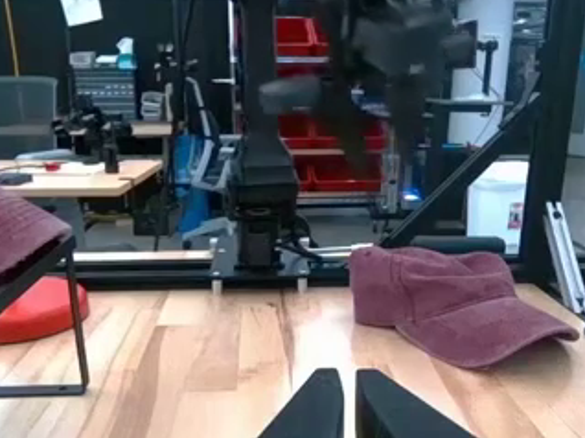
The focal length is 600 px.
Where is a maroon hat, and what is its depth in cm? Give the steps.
Location: (429, 293)
Edge pixels: (356, 301), (549, 315)
Size in pixels = sqrt((549 - 356)^2 + (315 - 301)^2) = 194 px
True size: about 19.4 cm
Distance from the camera = focal length * true size / size in pixels = 600 * 19.4 / 194 = 60.0 cm
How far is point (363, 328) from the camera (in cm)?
64.5
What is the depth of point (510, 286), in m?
0.619
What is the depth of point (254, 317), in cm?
67.3
